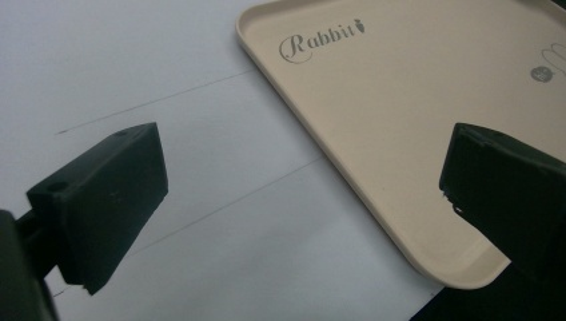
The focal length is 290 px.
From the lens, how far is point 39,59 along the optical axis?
200mm

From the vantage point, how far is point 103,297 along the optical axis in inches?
5.48

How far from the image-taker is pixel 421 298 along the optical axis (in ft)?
0.542

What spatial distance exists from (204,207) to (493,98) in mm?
268

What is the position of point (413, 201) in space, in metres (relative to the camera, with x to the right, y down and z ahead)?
(0.088, 0.027, 0.196)

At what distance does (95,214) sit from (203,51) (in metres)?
0.197

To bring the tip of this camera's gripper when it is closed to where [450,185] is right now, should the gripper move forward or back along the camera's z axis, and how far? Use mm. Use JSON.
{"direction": "back", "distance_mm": 21}

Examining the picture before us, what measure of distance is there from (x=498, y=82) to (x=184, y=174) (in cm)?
29.5

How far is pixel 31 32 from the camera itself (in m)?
0.211

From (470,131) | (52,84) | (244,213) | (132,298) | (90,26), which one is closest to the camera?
(470,131)

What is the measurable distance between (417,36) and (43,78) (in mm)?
318

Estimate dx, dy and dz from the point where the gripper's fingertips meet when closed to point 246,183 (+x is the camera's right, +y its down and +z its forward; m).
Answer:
(-0.028, 0.019, 0.074)

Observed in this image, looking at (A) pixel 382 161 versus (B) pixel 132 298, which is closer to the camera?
(B) pixel 132 298

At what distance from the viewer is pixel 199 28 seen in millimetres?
244

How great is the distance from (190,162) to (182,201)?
26 millimetres

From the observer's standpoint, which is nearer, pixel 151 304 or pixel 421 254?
pixel 151 304

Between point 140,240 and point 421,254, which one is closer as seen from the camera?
point 140,240

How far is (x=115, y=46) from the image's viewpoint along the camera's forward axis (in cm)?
21.8

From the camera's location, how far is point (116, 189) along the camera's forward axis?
0.070m

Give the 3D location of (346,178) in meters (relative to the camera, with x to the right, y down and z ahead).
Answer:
(0.041, 0.012, 0.188)

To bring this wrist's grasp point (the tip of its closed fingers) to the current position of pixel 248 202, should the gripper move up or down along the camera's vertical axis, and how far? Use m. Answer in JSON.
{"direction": "down", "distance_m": 0.030}

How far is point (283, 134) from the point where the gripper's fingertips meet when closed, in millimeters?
99

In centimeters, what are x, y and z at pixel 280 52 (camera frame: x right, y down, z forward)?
(-0.2, -9.1, 24.5)

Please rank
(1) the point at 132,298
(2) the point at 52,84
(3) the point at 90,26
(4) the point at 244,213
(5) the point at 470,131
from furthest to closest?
(3) the point at 90,26 > (2) the point at 52,84 > (4) the point at 244,213 > (1) the point at 132,298 > (5) the point at 470,131

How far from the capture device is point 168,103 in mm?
201

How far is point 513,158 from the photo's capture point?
67mm
